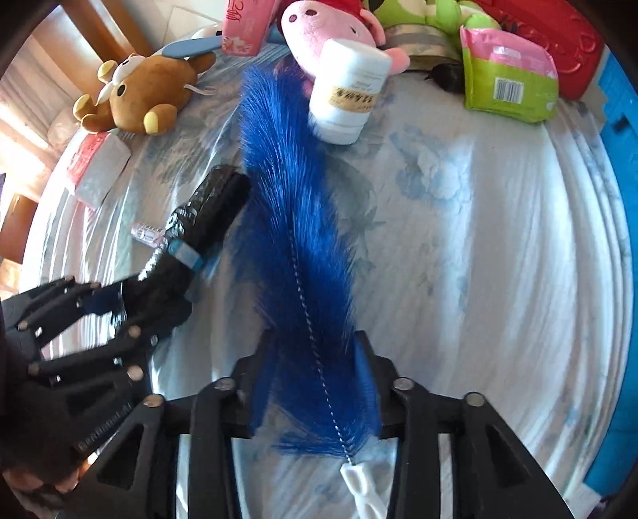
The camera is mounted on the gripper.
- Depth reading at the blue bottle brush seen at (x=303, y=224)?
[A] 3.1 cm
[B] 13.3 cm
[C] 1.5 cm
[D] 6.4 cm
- [B]
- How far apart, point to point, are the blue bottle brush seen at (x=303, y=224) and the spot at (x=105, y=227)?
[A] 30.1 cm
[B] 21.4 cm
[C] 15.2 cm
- [B]
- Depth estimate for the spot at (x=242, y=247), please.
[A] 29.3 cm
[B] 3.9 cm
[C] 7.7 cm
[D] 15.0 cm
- [D]
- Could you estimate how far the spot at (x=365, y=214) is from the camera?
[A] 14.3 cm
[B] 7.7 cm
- [A]
